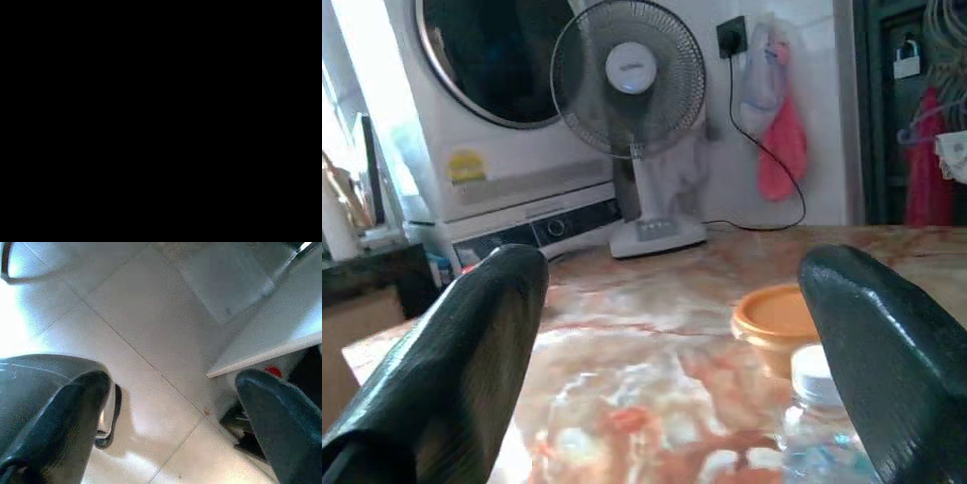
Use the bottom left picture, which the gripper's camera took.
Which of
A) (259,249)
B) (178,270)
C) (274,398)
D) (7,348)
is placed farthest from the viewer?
(259,249)

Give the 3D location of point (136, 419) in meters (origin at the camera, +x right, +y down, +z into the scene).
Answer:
(-0.072, 0.188, 0.640)

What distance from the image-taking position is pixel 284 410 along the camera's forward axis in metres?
0.068

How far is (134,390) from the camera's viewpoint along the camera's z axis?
0.654m

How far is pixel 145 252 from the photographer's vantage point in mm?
736

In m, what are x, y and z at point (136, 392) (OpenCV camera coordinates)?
(-0.077, 0.103, 0.654)

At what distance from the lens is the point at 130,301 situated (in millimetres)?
696

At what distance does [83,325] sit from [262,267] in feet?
2.423

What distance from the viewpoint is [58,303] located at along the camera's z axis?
0.663m

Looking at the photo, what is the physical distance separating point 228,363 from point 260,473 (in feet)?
1.291

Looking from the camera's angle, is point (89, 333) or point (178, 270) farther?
point (178, 270)

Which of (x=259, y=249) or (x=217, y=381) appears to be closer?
(x=217, y=381)

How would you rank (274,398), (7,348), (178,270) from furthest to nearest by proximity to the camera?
(178,270) → (7,348) → (274,398)

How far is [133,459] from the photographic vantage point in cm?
61.8

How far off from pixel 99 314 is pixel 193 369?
363mm

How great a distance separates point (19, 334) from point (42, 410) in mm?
701

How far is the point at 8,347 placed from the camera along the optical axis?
0.623 m

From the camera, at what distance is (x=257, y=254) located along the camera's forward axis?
2.746 feet

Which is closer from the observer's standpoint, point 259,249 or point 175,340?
point 175,340

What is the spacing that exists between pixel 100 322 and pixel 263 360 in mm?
497

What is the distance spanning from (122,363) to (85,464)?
0.594 m

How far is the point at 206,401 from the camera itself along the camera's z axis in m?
0.679

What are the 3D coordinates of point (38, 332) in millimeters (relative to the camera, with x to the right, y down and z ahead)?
(-381, -86, 640)
